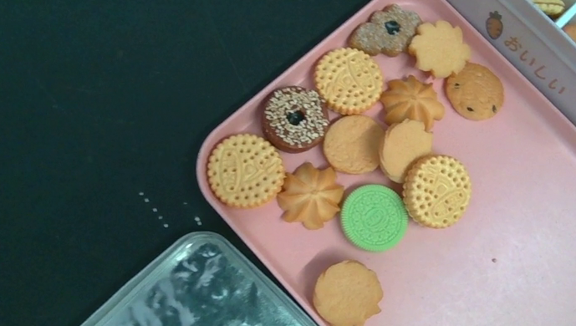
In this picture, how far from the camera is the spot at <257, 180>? Close to 23.2 cm.
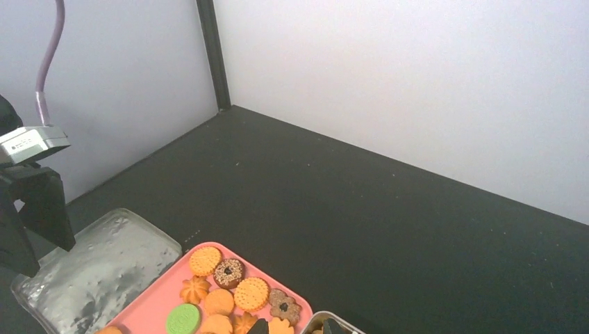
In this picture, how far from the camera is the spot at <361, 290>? Close to 41.4 cm.
